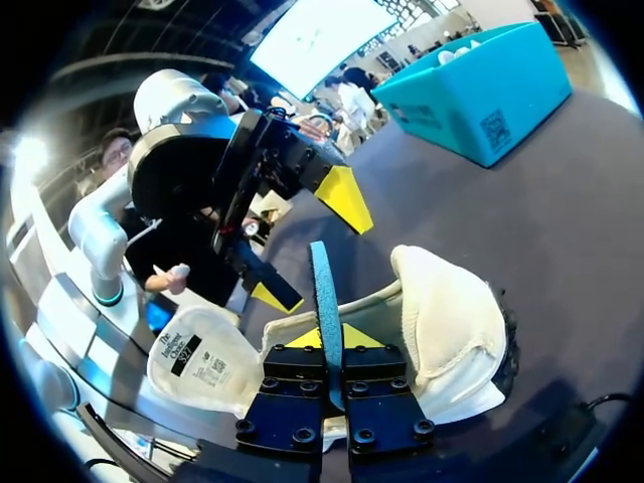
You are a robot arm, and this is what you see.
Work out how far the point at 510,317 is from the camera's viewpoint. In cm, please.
11.2 centimeters

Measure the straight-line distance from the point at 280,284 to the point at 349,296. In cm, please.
12.7 centimeters

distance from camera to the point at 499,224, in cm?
16.2 centimeters

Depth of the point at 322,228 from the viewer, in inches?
19.0 inches

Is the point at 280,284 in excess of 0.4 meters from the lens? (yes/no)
no

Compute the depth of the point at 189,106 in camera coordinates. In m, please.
0.124 meters

